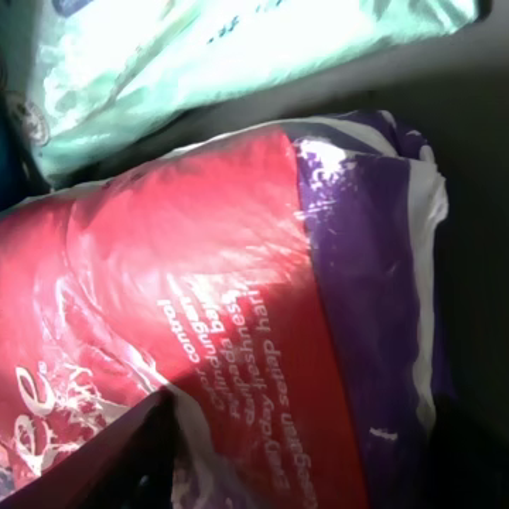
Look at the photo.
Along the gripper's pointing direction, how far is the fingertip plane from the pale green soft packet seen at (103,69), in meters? About 0.034 m.
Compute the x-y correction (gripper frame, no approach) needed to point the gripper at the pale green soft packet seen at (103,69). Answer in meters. 0.040 m to the left, 0.065 m up.
